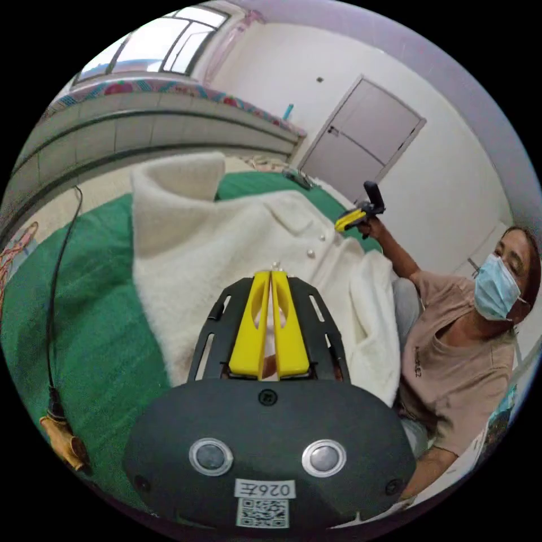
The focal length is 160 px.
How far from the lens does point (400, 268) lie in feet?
1.573

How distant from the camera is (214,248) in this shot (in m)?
0.230

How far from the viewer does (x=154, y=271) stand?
0.540 ft

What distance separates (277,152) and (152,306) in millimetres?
2221

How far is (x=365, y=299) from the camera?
0.949ft

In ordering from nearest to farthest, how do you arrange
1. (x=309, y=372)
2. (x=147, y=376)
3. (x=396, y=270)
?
(x=309, y=372) → (x=147, y=376) → (x=396, y=270)

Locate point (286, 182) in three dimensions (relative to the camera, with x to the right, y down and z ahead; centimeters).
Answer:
(5.7, -40.9, 62.0)

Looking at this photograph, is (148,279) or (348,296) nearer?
(148,279)

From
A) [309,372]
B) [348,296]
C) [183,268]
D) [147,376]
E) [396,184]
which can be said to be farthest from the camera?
[396,184]

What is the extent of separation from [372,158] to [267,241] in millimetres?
2358

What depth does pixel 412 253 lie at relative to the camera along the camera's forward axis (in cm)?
189.4

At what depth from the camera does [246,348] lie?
0.070m

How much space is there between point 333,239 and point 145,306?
448 mm

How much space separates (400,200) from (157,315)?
2653 mm

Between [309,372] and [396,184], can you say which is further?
[396,184]

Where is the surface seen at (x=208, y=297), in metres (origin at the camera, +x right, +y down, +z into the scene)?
(-0.078, 0.026, 0.181)

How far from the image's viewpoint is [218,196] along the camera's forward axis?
1.076 ft

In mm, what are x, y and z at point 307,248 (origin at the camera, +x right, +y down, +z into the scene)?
(79, -64, 354)

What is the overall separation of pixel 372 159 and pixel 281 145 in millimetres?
1237

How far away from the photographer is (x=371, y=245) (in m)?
0.689

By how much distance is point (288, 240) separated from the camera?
0.336 metres

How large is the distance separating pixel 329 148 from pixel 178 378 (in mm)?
2584
